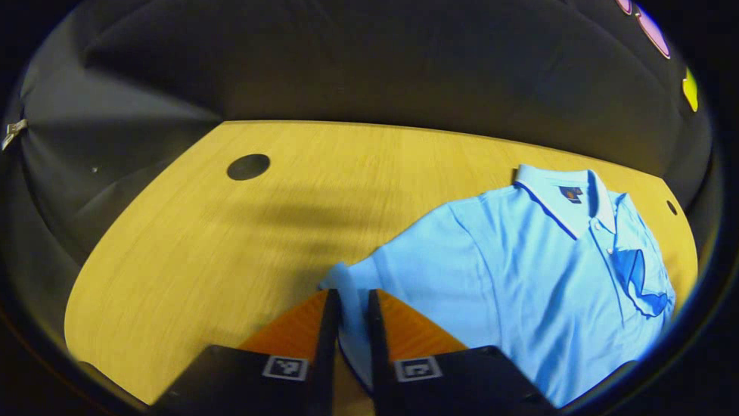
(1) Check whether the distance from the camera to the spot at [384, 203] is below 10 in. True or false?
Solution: True
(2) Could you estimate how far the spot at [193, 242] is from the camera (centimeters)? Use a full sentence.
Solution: The camera is separated from the spot at [193, 242] by 15.8 cm.
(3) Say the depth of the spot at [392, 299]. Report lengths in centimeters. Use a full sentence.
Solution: The distance between the lens and the spot at [392, 299] is 13.2 cm.
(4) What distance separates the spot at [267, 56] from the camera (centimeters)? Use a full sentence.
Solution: Relative to the camera, the spot at [267, 56] sits at a depth of 21.0 cm.
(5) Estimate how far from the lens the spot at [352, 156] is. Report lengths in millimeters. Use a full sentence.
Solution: Measured from the camera, the spot at [352, 156] is 254 mm away.
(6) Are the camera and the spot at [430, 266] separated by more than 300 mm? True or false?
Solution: False
